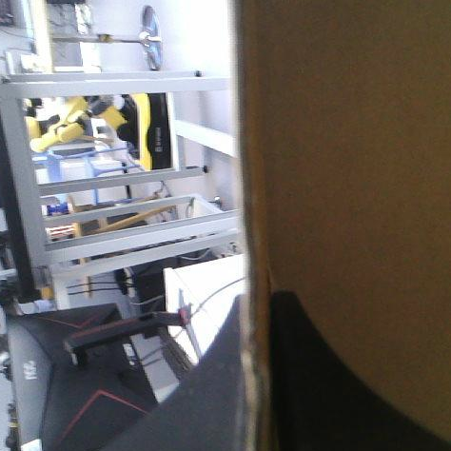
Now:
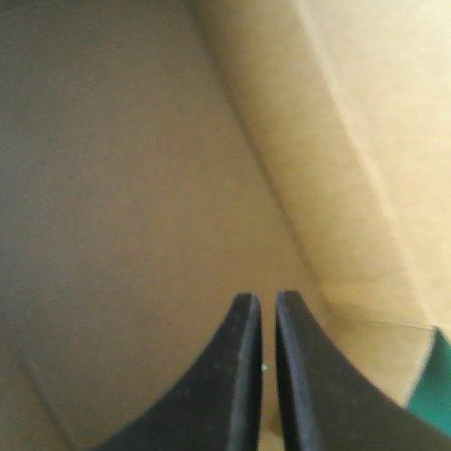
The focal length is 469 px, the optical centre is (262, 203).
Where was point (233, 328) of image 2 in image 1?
on the gripper
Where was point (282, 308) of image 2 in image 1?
on the gripper
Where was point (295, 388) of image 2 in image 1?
on the gripper
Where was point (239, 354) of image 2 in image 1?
on the gripper
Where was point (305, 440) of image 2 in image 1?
on the gripper
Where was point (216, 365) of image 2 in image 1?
on the gripper
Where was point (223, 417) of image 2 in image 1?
on the gripper
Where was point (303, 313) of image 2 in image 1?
on the gripper
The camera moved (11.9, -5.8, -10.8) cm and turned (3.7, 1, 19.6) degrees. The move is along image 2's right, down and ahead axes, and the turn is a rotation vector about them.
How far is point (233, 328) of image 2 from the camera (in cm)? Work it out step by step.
Same point in image 1: it moves with the camera, so can't triangulate
Depth ≈ 9.6 cm
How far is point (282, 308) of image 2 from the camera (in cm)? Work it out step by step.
Same point in image 1: it moves with the camera, so can't triangulate
Depth ≈ 10.5 cm
